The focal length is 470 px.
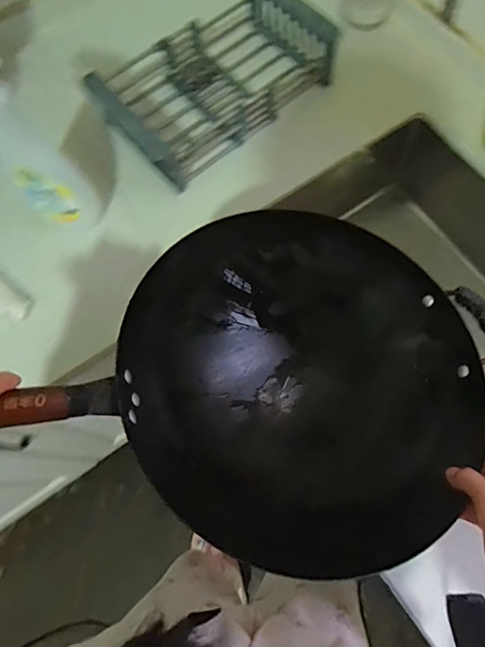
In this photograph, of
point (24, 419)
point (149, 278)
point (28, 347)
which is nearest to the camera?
point (24, 419)

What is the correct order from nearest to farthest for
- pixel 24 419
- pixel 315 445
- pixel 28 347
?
pixel 24 419 → pixel 315 445 → pixel 28 347

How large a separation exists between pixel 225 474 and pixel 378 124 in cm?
62.4

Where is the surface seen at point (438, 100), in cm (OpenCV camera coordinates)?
(32.0, -36.3, 73.5)

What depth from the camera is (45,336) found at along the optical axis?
0.65 m

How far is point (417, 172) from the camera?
96.5 centimetres

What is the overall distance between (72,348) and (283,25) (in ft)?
2.03

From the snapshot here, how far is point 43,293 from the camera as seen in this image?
0.67 metres

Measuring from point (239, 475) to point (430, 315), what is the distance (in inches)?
10.74

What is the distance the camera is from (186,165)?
70.7 cm

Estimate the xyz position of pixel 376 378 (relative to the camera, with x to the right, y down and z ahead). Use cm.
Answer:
(15.3, 6.2, 53.3)

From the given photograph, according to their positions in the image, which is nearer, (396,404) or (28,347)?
(396,404)

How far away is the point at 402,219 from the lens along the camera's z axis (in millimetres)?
1018

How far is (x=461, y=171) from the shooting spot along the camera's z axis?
0.89 meters

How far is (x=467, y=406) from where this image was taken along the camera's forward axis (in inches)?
18.46

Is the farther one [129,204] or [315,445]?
[129,204]

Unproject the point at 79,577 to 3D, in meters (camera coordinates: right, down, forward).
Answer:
(-0.420, 0.655, 1.283)

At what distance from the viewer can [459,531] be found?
1.776ft

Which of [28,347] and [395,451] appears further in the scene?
[28,347]

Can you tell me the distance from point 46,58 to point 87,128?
182mm

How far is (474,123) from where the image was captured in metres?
0.73

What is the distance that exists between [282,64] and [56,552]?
1.27 meters

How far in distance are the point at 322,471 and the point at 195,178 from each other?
465 mm
